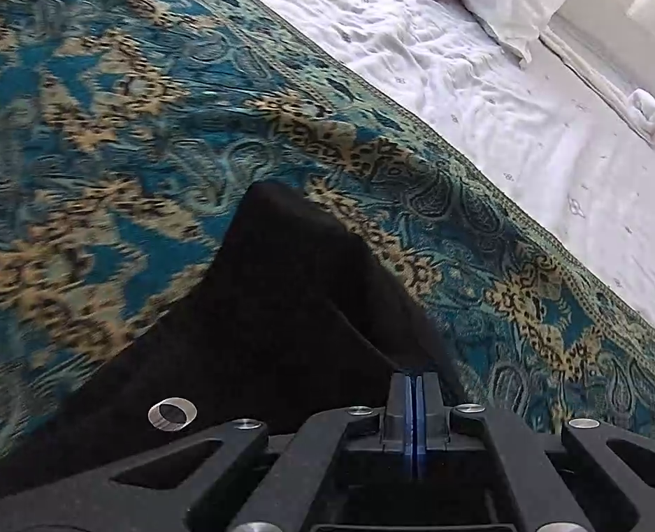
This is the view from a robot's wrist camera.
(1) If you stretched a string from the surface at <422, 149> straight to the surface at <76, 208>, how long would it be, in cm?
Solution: Close to 29.4 centimetres.
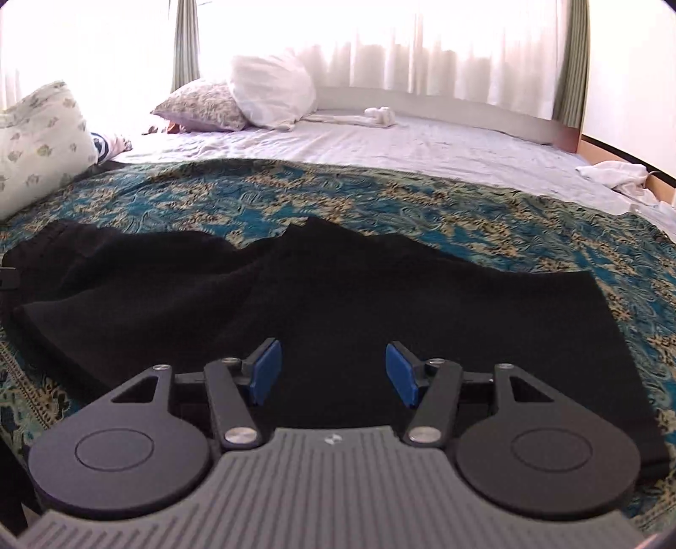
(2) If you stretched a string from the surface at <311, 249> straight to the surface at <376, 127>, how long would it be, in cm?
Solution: Close to 103.2 centimetres.
